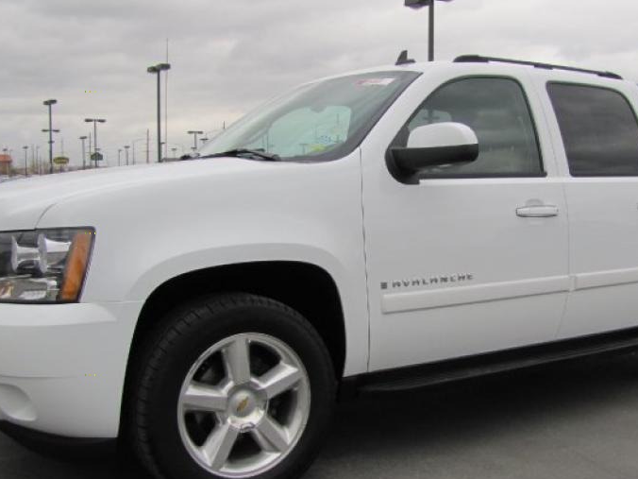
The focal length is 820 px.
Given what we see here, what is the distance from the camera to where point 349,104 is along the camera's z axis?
384cm

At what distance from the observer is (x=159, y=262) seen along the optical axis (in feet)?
9.73

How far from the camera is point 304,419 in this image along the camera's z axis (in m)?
3.31

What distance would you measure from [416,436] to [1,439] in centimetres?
204

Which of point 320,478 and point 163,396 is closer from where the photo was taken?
point 163,396

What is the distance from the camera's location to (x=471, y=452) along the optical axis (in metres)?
3.81

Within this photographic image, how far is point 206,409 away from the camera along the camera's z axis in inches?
122

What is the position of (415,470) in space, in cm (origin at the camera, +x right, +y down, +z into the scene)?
(43, 103, 360)

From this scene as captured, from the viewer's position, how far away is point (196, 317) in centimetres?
304

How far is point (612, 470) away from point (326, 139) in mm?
1952

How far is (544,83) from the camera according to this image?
4.21 m

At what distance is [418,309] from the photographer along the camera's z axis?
353 centimetres

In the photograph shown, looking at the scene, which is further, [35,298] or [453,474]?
[453,474]

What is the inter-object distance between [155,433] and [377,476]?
1.08 metres

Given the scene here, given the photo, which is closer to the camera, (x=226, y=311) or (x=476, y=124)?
(x=226, y=311)

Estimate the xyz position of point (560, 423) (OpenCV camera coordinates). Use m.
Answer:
(1.28, 0.98, 4.23)

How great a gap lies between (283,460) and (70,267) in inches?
44.7

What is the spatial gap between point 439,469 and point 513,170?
146cm

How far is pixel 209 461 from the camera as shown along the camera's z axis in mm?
3121

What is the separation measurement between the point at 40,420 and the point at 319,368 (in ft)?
3.45

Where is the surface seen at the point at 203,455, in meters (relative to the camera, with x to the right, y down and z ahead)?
(-0.44, 0.82, 3.12)
